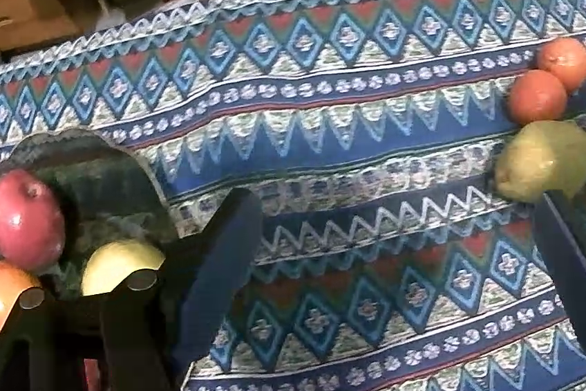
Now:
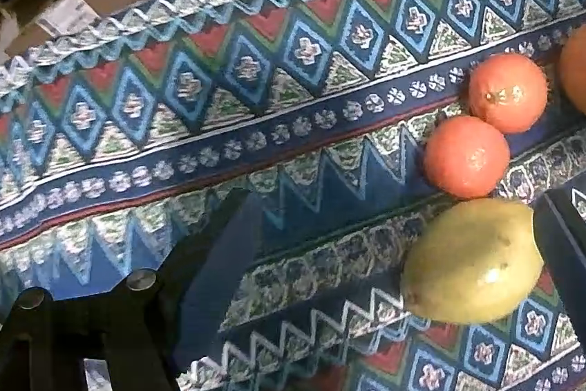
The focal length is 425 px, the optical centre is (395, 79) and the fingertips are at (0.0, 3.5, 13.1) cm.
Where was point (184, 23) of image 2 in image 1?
out of view
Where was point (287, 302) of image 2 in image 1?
[408, 188]
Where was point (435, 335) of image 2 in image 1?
[513, 228]
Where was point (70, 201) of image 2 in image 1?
[246, 98]
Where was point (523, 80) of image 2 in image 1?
[578, 52]
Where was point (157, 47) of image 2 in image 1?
[325, 7]
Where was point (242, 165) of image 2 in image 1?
[382, 92]
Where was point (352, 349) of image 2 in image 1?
[452, 232]
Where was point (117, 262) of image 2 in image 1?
[278, 146]
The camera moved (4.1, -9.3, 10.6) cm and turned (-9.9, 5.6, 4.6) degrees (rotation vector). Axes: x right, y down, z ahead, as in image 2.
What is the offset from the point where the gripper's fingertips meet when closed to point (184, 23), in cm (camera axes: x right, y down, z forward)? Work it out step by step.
Same point in image 1: out of view, so can't triangulate
Estimated depth ≈ 22.9 cm
Right of the camera ≈ -12.6 cm
Down from the camera ≈ -3.4 cm
From the fingertips = (right, down, depth) - fingertips = (-12.6, -3.4, 22.9) - (0.0, 3.5, 13.1) = (-12.6, -6.9, 9.8) cm
Would the fingertips close on that exact spot? no
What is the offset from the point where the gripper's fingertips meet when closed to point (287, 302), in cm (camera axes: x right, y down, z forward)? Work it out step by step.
Same point in image 1: (408, 188)
Lens distortion: too large to triangulate
Estimated depth ≈ 20.0 cm
Right of the camera ≈ -5.8 cm
Down from the camera ≈ 11.9 cm
From the fingertips = (right, down, depth) - fingertips = (-5.8, 11.9, 20.0) - (0.0, 3.5, 13.1) = (-5.8, 8.4, 6.9) cm
Would the fingertips close on that exact spot? no
